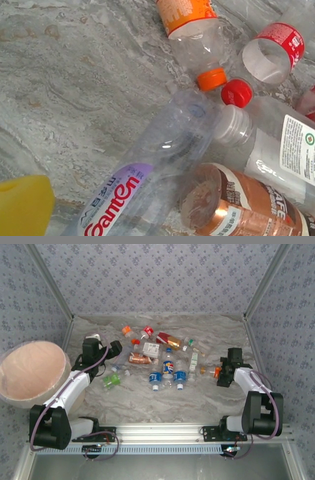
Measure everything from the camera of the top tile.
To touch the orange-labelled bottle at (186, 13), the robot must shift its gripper 0.1 in to the left, 0.5 in up and 9.0 in forward.
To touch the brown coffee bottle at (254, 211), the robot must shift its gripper 2.0 in to the right, 4.4 in down and 3.4 in forward.
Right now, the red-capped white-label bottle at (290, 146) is 8.4 in from the gripper tips.
